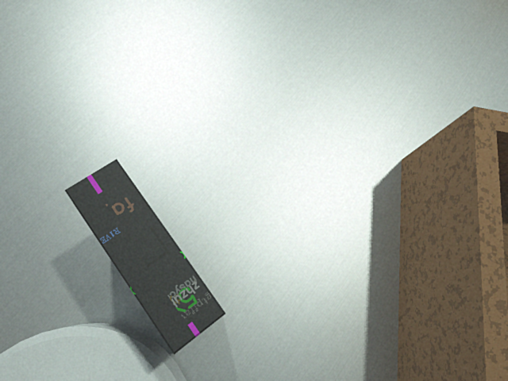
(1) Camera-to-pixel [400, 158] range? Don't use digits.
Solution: Twenty-six centimetres
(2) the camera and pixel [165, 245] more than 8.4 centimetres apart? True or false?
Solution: True
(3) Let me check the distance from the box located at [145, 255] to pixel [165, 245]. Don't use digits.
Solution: One centimetre
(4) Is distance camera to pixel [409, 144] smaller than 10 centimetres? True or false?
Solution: False
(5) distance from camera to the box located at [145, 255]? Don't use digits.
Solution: Fifteen centimetres
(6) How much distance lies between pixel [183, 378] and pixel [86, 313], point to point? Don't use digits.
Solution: Seven centimetres
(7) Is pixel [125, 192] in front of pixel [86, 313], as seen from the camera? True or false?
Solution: True
